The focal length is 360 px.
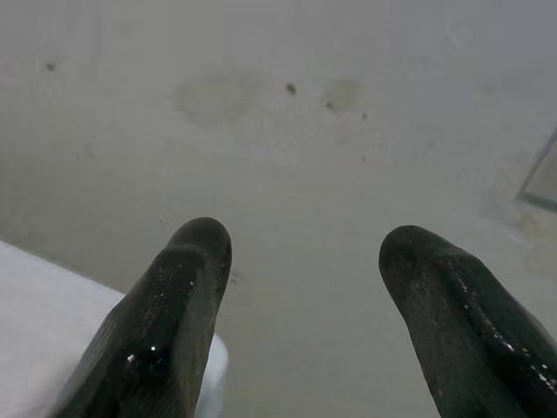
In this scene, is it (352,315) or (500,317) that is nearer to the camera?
(500,317)

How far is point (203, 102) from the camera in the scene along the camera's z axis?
298mm

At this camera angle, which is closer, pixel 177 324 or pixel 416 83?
pixel 177 324

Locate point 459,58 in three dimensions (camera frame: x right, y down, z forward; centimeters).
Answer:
(11.7, -9.8, 23.1)

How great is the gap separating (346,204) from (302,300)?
10.5 cm

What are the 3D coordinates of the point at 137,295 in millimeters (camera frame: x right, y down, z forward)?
(-26, 16, 64)

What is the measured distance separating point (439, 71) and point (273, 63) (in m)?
0.12

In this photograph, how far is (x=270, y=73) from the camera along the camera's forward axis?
27.3cm

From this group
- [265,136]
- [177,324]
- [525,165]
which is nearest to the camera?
[177,324]

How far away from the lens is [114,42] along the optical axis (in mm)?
303

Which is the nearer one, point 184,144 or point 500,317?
point 500,317

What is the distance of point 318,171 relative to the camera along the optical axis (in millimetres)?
288

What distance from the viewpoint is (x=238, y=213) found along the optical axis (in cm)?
32.4

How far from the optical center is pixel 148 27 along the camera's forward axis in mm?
289

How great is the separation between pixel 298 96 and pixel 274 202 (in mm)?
91

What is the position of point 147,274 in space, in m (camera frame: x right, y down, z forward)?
(-0.026, 0.013, 0.069)

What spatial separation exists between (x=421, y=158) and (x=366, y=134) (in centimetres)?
4.4

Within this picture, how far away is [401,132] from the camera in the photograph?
0.26 m

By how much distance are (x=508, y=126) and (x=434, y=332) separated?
0.21m

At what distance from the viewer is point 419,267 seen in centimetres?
8.1

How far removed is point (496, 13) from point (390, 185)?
0.13m

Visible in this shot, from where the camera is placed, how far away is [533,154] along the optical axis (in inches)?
9.34

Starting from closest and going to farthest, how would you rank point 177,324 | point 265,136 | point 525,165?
1. point 177,324
2. point 525,165
3. point 265,136
